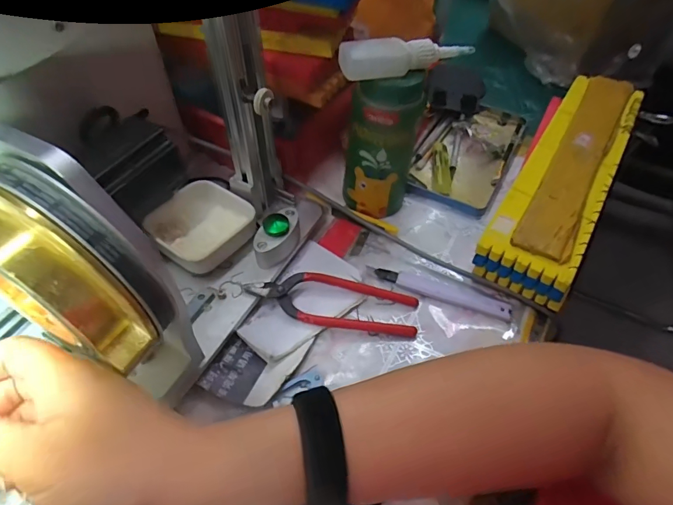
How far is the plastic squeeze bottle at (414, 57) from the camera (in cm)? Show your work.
Edge pixels: (338, 62), (475, 48)
True span across the view ≈ 11.2 cm
Span in the image = √((475 - 338)² + (62 - 48)²) = 138 px
Focal length ≈ 440 px
Depth = focal length × true span / span in the image = 440 × 11.2 / 138 = 35.7 cm
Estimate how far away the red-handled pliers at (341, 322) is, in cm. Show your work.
Edge pixels: (244, 290), (416, 327)
True span across the view ≈ 15.3 cm
Span in the image = √((416 - 244)² + (327 - 290)²) = 176 px
Depth = focal length × true span / span in the image = 440 × 15.3 / 176 = 38.2 cm
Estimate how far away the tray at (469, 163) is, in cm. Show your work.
Edge pixels: (488, 108), (451, 207)
True span across the view ≈ 12.8 cm
Span in the image = √((488 - 451)² + (207 - 108)²) = 106 px
Depth = focal length × true span / span in the image = 440 × 12.8 / 106 = 53.1 cm
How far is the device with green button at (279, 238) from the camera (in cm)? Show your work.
Edge pixels: (276, 210), (276, 265)
True span across the view ≈ 4.9 cm
Span in the image = 265 - 210 = 55 px
Depth = focal length × true span / span in the image = 440 × 4.9 / 55 = 39.2 cm
